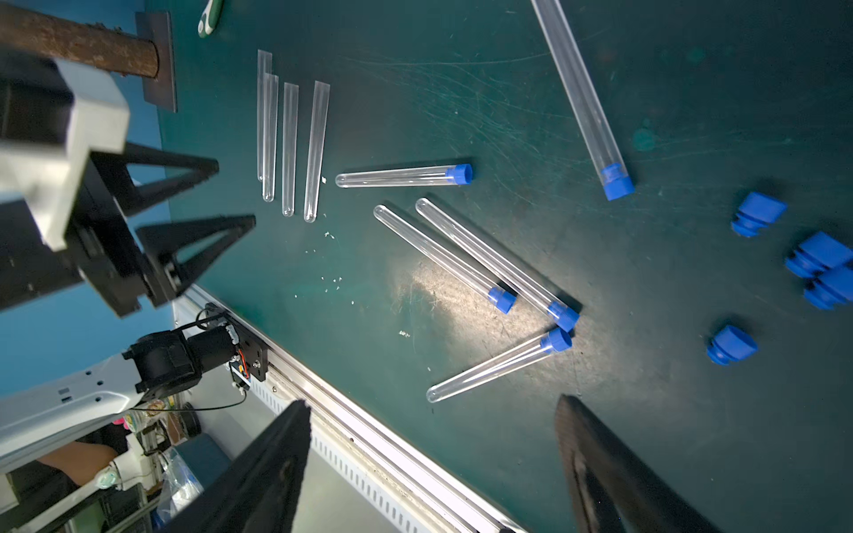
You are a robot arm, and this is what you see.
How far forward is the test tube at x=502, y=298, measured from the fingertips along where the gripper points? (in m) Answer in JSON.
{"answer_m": 0.138}
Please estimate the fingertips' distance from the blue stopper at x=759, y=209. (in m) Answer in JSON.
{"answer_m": 0.196}
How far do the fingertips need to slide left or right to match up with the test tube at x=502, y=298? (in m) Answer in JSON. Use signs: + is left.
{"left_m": -0.059}
